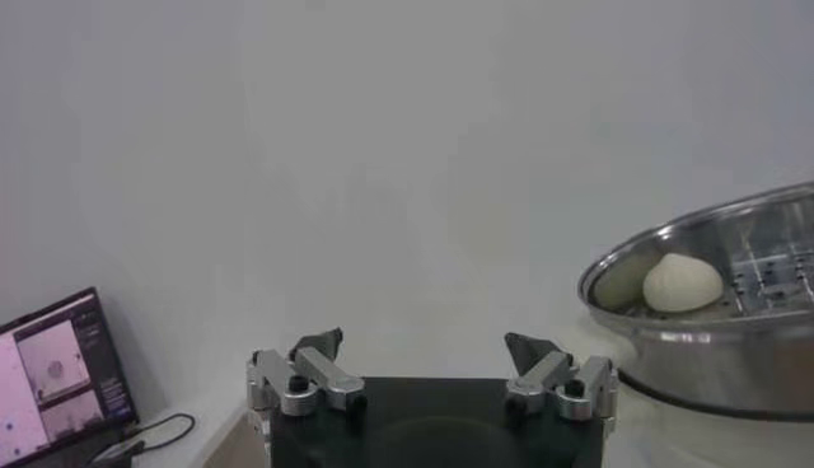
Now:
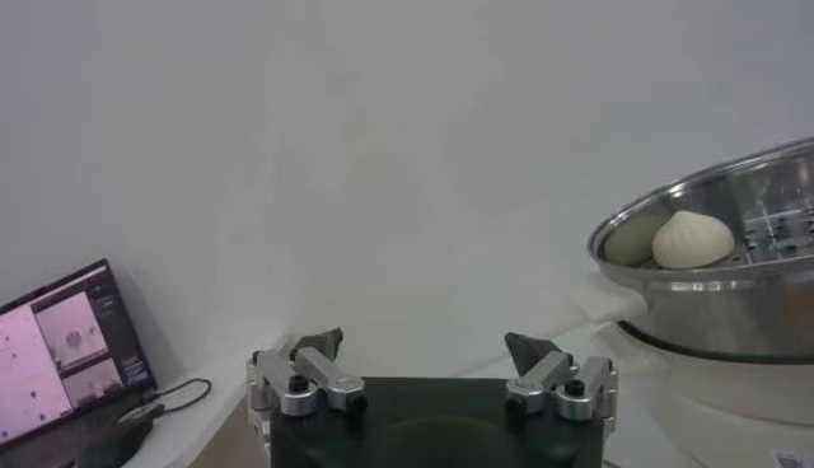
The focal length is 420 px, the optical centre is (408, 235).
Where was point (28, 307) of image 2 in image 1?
[11, 335]
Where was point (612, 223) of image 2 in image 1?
[602, 264]
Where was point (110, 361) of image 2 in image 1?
[91, 393]
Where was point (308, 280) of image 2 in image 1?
[299, 312]
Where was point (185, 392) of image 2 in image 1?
[167, 428]
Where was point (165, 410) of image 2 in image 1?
[145, 447]
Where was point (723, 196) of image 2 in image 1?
[710, 239]
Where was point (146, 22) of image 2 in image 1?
[148, 55]
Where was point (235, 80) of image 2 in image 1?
[233, 113]
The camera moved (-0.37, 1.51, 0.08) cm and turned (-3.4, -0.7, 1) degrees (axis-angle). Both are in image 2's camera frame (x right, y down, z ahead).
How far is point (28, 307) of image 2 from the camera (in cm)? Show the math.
Same point in image 1: (11, 335)
Lens distortion: small
Without the rotation = (11, 335) rotated by (3.4, 0.7, -1) degrees = (27, 315)
Parallax in y = 315 - 307 = 8 px, too small to triangulate
Depth by eye ~ 75.5 cm
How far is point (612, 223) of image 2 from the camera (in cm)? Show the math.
Same point in image 1: (602, 264)
Lens distortion: small
Without the rotation = (602, 264) rotated by (3.4, 0.7, -1) degrees = (608, 236)
Parallax in y = 236 - 223 = 13 px
Pixels from centre = 236 - 235 = 1 px
Depth = (focal length * move down - pixels from centre * move ahead) / parallax = (420 * 1.51 - 1 * 0.08) / 13 = (634.2 - 0.08) / 13 = 634.12 / 13 = 48.8 cm
